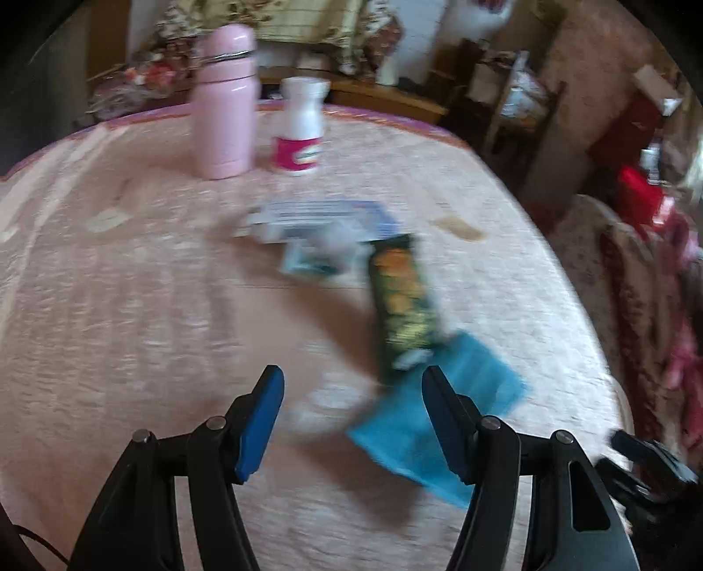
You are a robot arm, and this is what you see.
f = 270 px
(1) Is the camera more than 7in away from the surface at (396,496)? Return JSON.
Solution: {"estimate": false}
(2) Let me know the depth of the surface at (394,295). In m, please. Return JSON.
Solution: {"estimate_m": 0.159}
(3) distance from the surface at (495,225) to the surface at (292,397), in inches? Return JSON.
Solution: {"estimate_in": 12.7}
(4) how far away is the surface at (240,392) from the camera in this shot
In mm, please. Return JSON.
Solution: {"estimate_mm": 137}
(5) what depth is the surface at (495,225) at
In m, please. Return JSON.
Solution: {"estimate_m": 0.314}
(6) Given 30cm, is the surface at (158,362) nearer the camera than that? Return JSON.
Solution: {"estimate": true}
